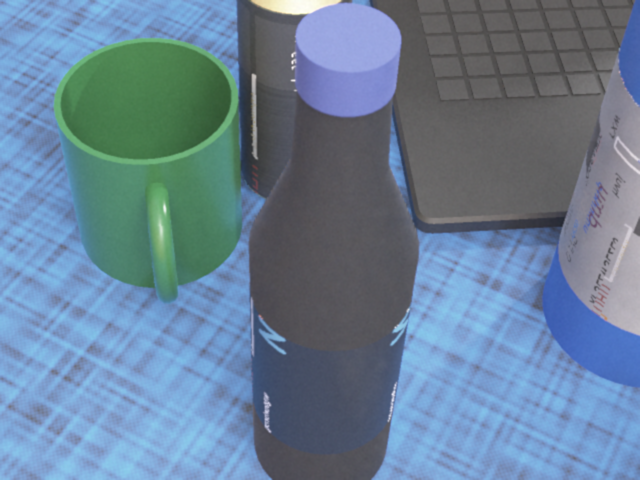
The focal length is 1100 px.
Let me know the depth of the mug at (x=153, y=121). In mm, please. Format: JSON -> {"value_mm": 564}
I need to know which of the bottle at (x=332, y=260) and the point at (x=599, y=225) is farther from the camera. Format: JSON -> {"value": "point at (x=599, y=225)"}
Tell me the distance from the camera to the point at (x=171, y=104). In mm, please. Format: JSON -> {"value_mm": 554}
